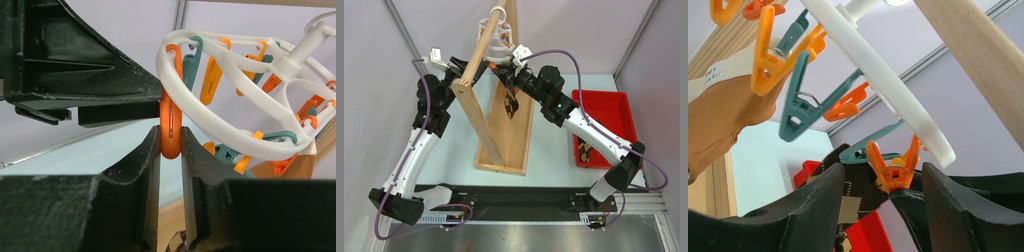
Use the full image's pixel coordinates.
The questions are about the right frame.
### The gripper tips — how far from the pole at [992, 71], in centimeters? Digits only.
8.1

